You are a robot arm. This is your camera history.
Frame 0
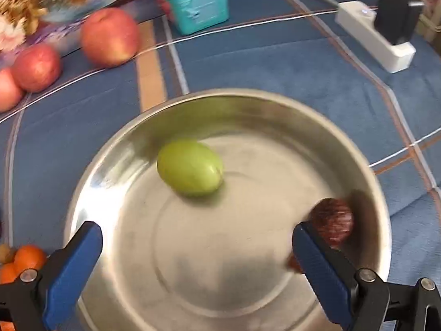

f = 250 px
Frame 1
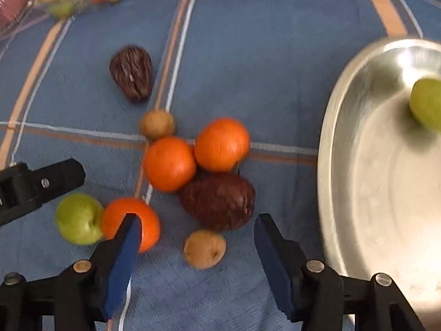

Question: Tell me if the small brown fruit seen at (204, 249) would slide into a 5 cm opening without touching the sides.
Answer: Yes

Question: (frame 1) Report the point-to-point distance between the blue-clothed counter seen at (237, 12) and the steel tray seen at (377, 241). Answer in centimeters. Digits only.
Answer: 22.2

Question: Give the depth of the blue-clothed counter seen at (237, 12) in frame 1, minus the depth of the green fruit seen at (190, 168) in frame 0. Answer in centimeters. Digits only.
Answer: 3.4

